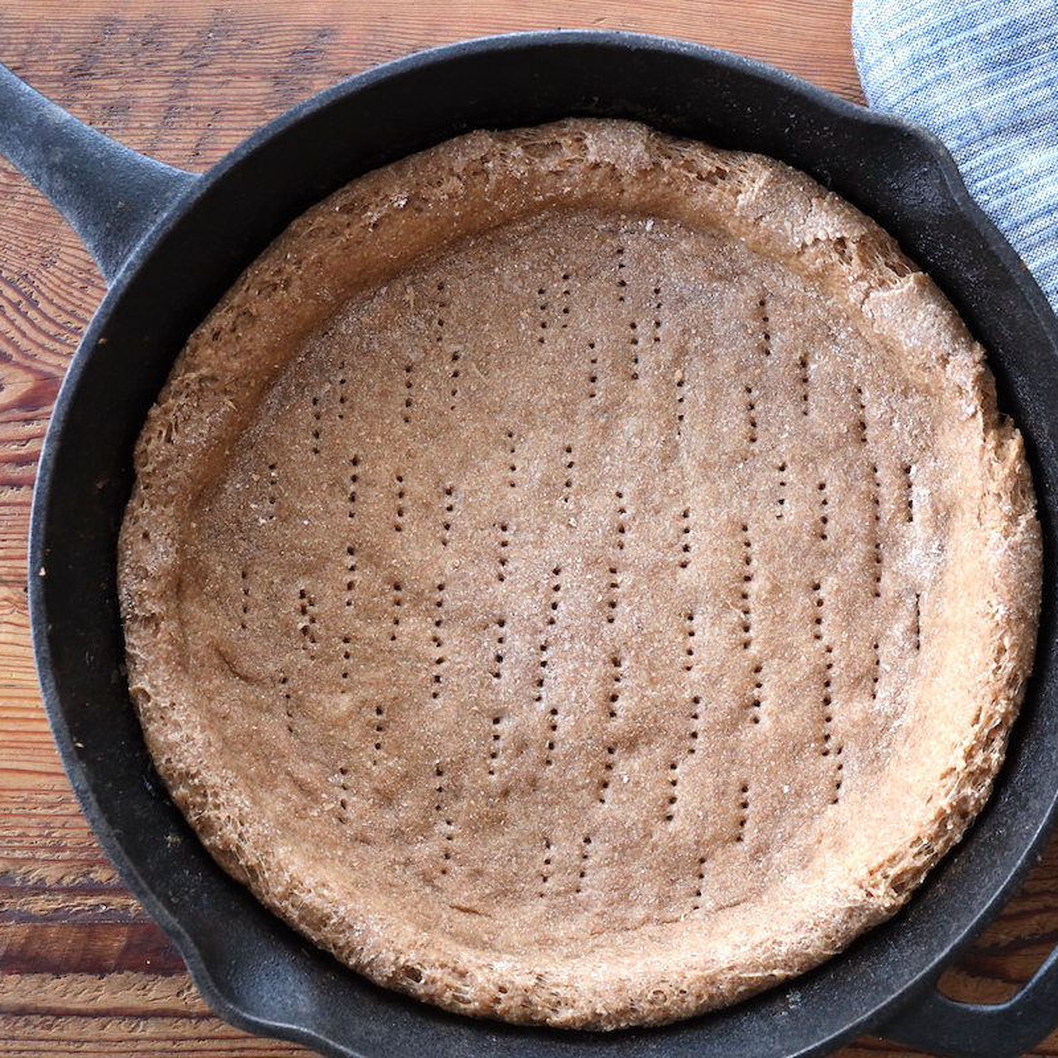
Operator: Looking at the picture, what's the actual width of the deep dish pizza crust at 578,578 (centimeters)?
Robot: 25.3cm
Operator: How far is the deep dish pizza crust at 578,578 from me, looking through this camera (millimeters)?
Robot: 426mm
